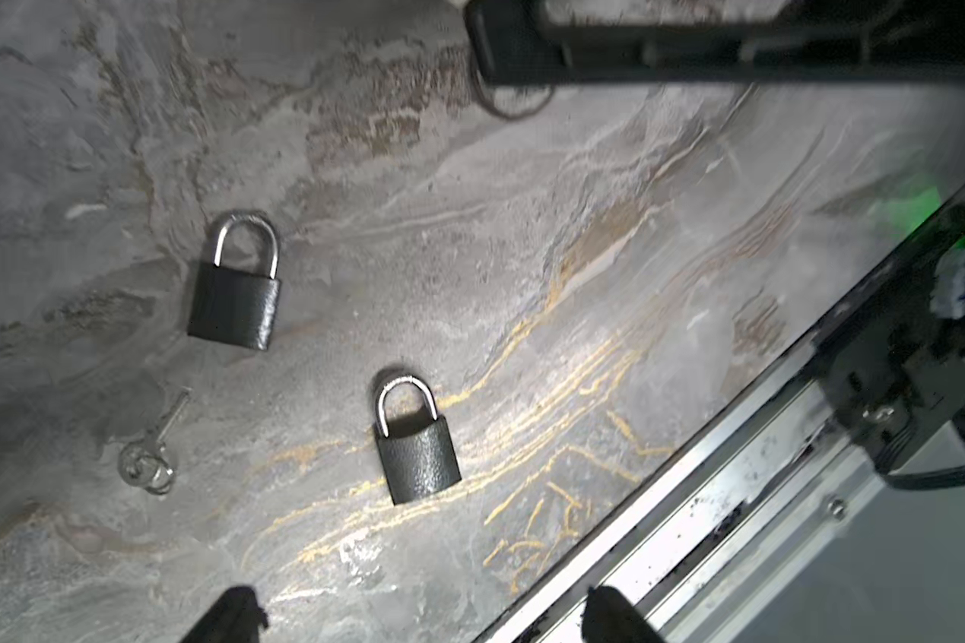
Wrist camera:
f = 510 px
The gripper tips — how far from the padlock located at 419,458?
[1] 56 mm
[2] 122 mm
2
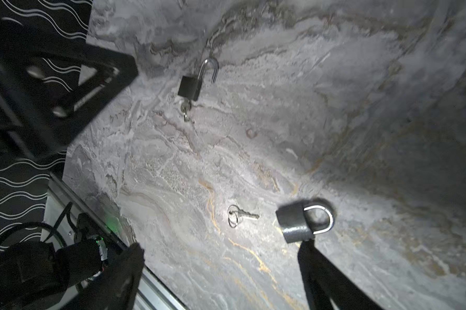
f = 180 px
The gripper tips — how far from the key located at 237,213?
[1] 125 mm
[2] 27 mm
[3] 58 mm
1
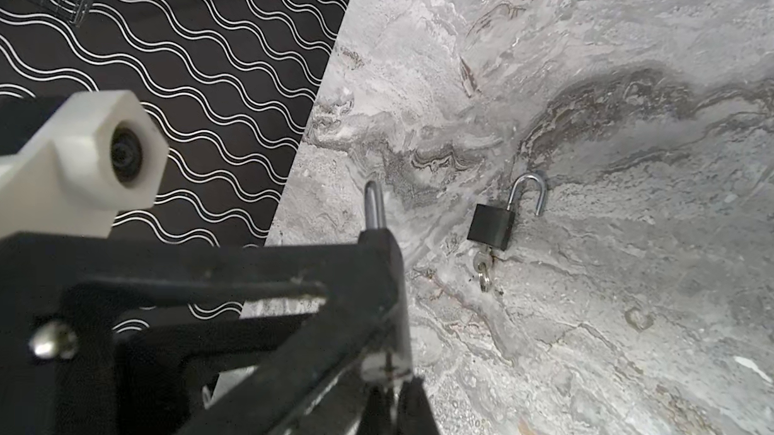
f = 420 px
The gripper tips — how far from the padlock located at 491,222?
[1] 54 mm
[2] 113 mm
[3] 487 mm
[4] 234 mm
4
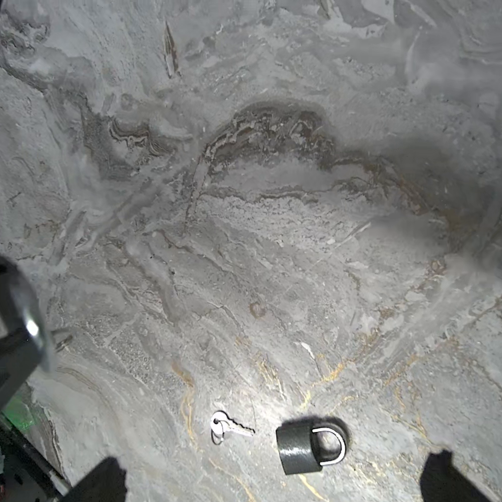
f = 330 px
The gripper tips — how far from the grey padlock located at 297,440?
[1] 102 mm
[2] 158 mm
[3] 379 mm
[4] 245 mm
2
